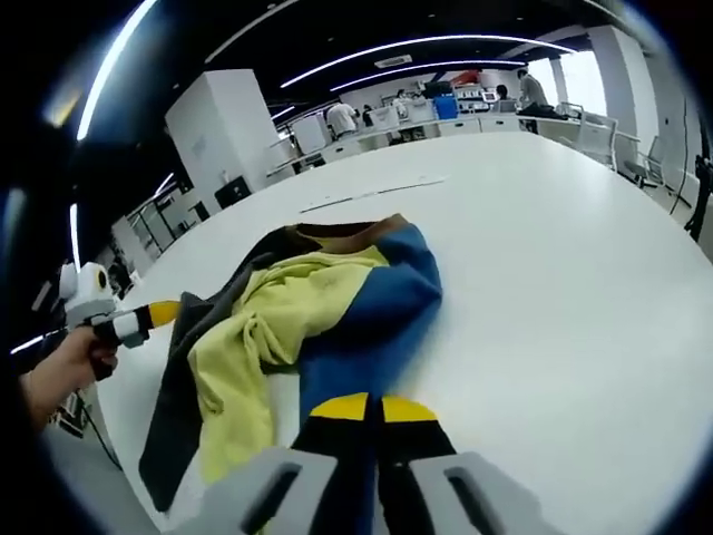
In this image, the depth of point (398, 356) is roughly 13.5 cm.
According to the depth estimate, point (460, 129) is 165.5 cm from the camera.
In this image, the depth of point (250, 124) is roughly 216.6 cm.
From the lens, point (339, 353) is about 14.3 cm away.
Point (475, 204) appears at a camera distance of 27.1 cm.
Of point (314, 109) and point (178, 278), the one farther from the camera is point (314, 109).
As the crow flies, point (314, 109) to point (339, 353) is 694.6 cm.
